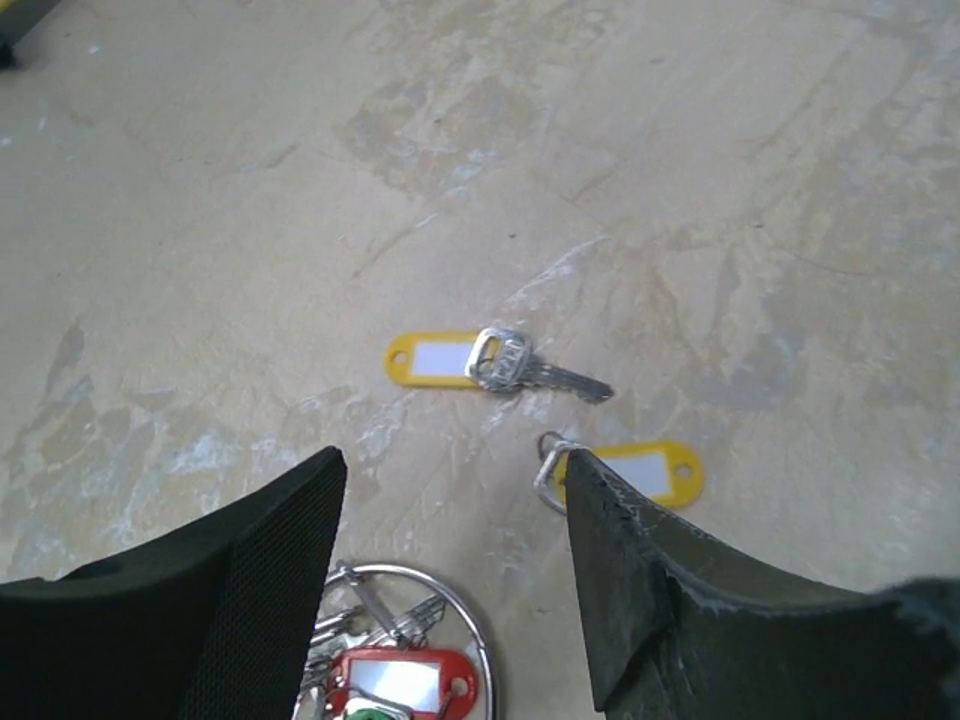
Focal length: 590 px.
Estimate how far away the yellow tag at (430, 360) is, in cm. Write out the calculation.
Actual size ≈ 3.3 cm
Edge pixels: (384, 360), (467, 360)
Apparent size = 467 - 384 = 83 px
Distance = focal length * actual size / apparent size = 590 * 3.3 / 83 = 23.5 cm
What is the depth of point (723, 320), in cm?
21.3
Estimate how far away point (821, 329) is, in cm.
20.5
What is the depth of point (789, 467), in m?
0.191
